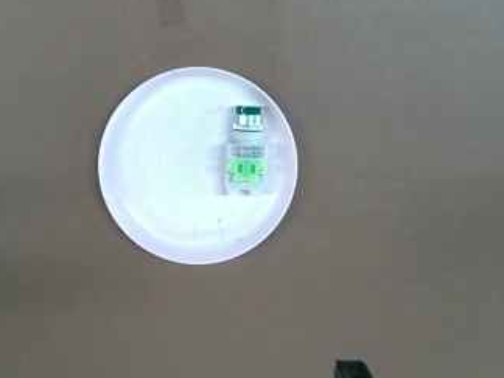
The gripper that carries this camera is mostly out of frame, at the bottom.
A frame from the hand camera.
Input: How far apart are the jaw tips and the small white-and-green component near (246,150)? Roughly is fine. Reply in plain English.
Output: Looks like 15 in.
Input: How much does the wrist need to advance for the fingertips to be even with the white plate near (164,148)? Roughly is fine. Reply in plain English.
Output: The white plate near (164,148): 16 in.
Input: Follow the gripper's pointing line: does it get within 0.78 in of the white plate near (164,148)? Write 1 for yes and 0 for no.
Output: 0
